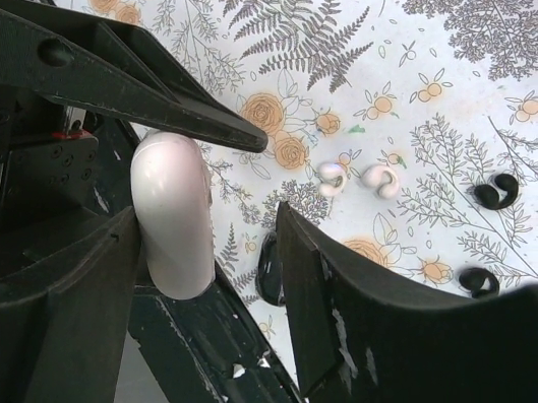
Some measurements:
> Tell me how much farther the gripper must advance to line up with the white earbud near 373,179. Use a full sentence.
The gripper's remaining advance to be level with the white earbud near 373,179 is 10.9 cm.
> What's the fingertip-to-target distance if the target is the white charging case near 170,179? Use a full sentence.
The white charging case lies roughly 2.7 cm from the fingertips.
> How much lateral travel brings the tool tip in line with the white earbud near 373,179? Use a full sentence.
The sideways correction needed to align the end effector with the white earbud near 373,179 is 12.6 cm right.
